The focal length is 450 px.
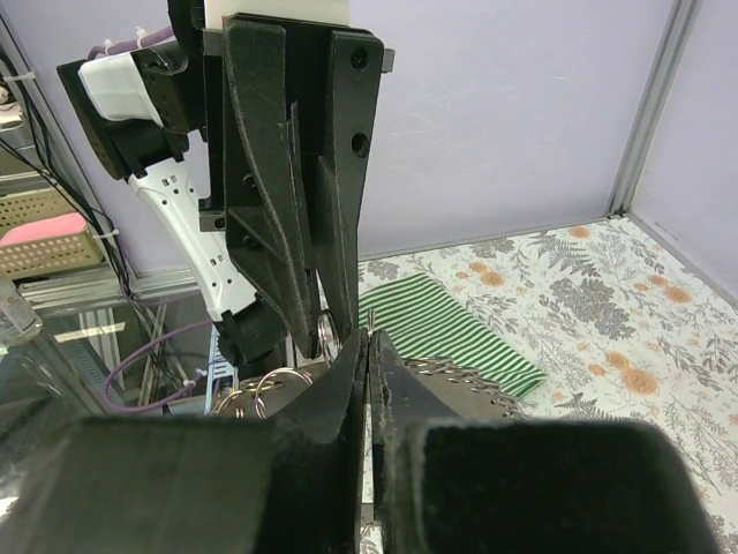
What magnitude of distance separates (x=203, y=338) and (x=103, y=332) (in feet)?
0.620

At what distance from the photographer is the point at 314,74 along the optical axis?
17.4 centimetres

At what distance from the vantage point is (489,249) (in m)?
0.868

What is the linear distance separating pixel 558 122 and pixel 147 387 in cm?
84.2

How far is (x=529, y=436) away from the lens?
3.3cm

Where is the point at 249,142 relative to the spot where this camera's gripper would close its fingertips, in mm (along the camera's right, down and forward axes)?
(-44, -69, 12)

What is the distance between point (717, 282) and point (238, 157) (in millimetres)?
881

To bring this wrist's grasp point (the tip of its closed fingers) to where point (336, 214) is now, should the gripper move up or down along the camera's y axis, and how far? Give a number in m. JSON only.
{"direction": "up", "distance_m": 0.045}

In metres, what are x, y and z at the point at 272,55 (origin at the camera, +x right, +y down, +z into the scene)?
(-0.036, -0.081, 0.161)

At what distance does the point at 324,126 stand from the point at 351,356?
4.11 inches

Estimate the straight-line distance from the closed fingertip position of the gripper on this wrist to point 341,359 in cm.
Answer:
3.7

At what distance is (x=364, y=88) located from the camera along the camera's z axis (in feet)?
0.581

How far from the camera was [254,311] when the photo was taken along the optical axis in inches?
22.11

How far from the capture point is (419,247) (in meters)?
0.925

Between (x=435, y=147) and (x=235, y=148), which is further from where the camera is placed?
(x=435, y=147)

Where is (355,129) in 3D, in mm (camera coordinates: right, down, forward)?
(-7, -60, 178)

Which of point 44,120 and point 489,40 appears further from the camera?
point 489,40

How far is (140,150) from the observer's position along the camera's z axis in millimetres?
494

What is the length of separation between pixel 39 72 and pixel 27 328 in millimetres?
400

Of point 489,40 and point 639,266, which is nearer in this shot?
point 489,40

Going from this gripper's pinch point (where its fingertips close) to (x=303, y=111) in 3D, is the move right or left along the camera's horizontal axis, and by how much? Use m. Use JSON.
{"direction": "left", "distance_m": 0.027}

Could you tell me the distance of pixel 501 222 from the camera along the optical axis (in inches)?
37.94

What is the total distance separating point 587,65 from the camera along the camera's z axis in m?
0.779

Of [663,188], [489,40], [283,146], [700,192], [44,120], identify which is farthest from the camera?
[663,188]

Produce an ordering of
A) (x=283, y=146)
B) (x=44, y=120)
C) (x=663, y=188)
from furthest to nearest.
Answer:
(x=663, y=188), (x=44, y=120), (x=283, y=146)

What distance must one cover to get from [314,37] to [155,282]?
2.602 ft

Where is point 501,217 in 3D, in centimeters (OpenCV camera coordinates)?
(27.1, -13.7, 95.7)
